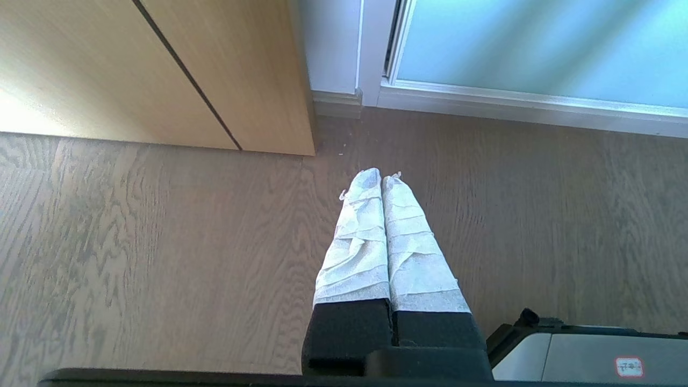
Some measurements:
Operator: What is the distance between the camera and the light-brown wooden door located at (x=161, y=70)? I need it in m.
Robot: 0.476 meters
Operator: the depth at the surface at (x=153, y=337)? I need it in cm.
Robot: 66.0 centimeters
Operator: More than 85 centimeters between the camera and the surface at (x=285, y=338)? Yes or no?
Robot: No
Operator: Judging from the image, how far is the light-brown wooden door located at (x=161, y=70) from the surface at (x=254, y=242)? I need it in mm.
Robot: 359 millimeters
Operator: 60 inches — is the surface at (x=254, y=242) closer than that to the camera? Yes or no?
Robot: Yes
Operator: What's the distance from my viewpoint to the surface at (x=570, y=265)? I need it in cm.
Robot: 71.3 centimeters
